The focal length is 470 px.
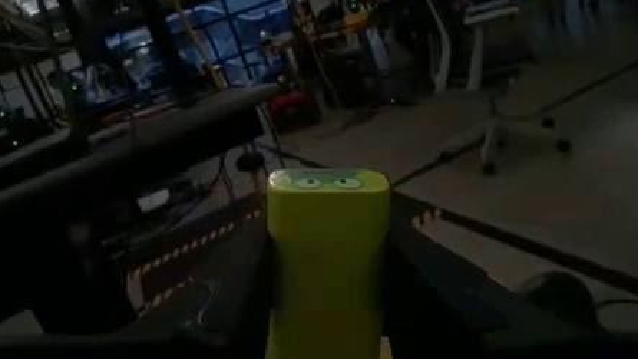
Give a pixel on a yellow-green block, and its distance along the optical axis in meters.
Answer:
(327, 276), 0.095 meters

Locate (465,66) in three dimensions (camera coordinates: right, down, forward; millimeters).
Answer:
(765, -596, 2494)

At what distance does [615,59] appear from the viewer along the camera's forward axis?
350.1 centimetres

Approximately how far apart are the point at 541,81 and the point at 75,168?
3.717 metres

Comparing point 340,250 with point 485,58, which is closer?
point 340,250

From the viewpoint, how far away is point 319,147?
3.844m

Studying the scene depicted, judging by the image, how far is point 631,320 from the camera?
4.495 feet

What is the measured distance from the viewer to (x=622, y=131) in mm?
2440

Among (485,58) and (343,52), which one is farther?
(343,52)

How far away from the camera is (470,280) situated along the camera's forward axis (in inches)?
2.98

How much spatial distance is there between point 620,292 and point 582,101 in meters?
1.854

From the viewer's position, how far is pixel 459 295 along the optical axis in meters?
0.071

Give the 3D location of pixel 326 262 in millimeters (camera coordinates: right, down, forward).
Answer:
(1, 16, 94)

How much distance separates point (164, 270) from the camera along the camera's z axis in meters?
2.636

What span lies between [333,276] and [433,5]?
2.648 metres

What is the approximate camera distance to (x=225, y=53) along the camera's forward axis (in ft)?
16.401

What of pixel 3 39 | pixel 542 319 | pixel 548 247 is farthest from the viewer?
pixel 3 39

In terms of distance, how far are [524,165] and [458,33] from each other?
2.483ft
